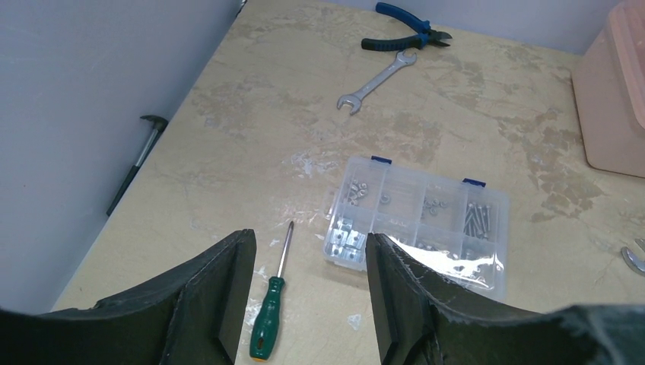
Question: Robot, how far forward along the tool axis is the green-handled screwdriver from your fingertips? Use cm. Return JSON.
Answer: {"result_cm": 4.5}

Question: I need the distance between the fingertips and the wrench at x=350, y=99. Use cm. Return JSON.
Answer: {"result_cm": 39.0}

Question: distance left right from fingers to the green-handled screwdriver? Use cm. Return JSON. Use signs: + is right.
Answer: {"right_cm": -5.6}

